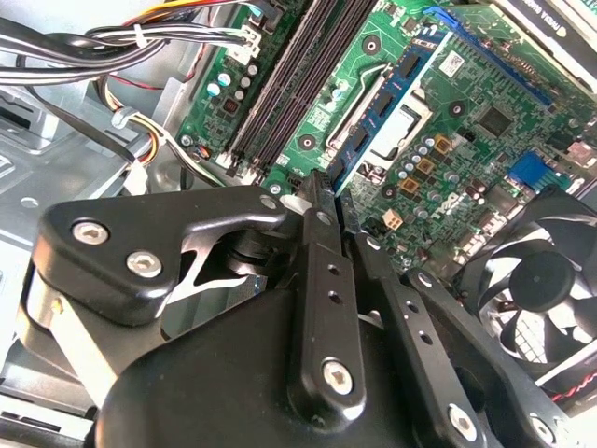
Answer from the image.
<question>Give the 3D distance separating pixel (233, 159) and the motherboard at (485, 187). Tell me briefly.</question>
<answer>Best guess: 19.0 centimeters.</answer>
<question>If I'm looking through this camera, how far away is pixel (91, 149)? Answer in a sentence.</question>
<answer>The depth is 19.7 centimeters.</answer>
<question>Is distance camera to the motherboard at (485, 187) smaller than 45 centimeters? Write 1 for yes and 0 for no.</question>
<answer>1</answer>
<question>What's the 3D distance pixel (171, 392) to pixel (91, 149)? Answer in a sentence.</question>
<answer>My estimate is 17.9 centimeters.</answer>
